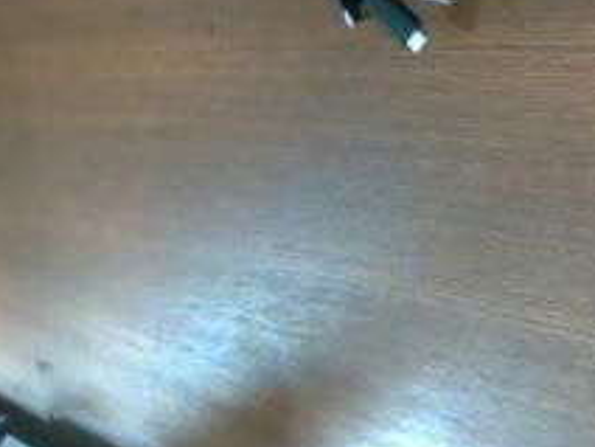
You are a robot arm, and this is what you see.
Operator: Quick check: how far is the point at (385, 364) from the point at (234, 364)? Answer in mm. No need to be exact. Digits only.
Robot: 106
Operator: Quick check: how far is the point at (349, 217) from the point at (503, 226)? Answer in mm. No need to be exact. Digits only.
Robot: 79
Operator: Quick check: how far is the point at (259, 189) from the point at (526, 215)? Answer in mm. No need to be exact. Digits only.
Robot: 149
Operator: How far into the scene is the point at (526, 215), counting from the camera? Answer in mm. No need to be exact. Digits only.
Robot: 345
